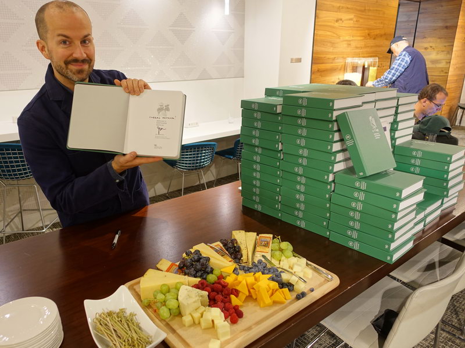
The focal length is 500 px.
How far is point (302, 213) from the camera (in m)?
1.504
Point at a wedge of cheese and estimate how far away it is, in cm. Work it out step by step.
Location: (160, 279)
Opposite edges: (140, 285), (197, 278)
Span in the image = √((197 − 140)² + (285 − 278)²) = 57 px
True span ≈ 13.7 cm
Distance = focal length × true span ÷ span in the image = 500 × 13.7 ÷ 57 = 120.2 cm
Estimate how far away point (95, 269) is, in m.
1.297
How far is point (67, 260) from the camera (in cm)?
133.7
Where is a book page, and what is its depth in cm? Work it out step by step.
Location: (98, 118)
Opposite edges: (94, 149), (102, 84)
Span in the image = √((102 − 94)² + (149 − 84)²) = 65 px
True span ≈ 18.0 cm
Distance = focal length × true span ÷ span in the image = 500 × 18.0 ÷ 65 = 138.5 cm
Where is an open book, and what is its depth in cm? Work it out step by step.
Location: (127, 120)
Opposite edges: (71, 116), (182, 125)
Span in the image = √((182 − 71)² + (125 − 116)²) = 111 px
True span ≈ 30.7 cm
Distance = focal length × true span ÷ span in the image = 500 × 30.7 ÷ 111 = 138.3 cm
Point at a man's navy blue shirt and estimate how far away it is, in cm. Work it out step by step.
Location: (73, 167)
Opposite edges: (37, 93), (107, 215)
Span in the image = √((107 − 37)² + (215 − 93)²) = 141 px
True span ≈ 42.2 cm
Distance = focal length × true span ÷ span in the image = 500 × 42.2 ÷ 141 = 149.6 cm
